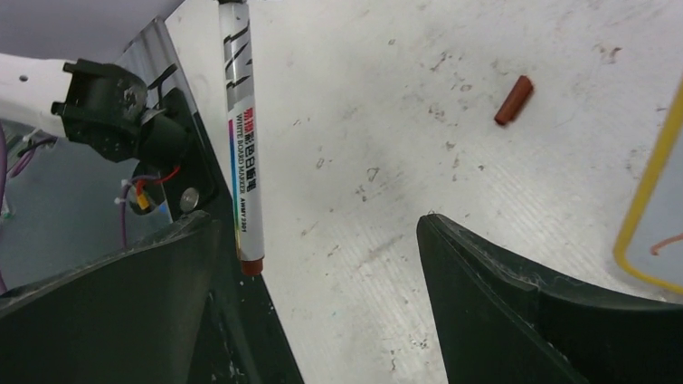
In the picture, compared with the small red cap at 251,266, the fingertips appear higher.
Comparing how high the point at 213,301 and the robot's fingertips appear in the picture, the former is lower.
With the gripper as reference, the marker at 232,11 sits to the left.
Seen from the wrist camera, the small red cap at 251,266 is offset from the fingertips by 24 mm left.
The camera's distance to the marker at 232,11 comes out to 123 mm.
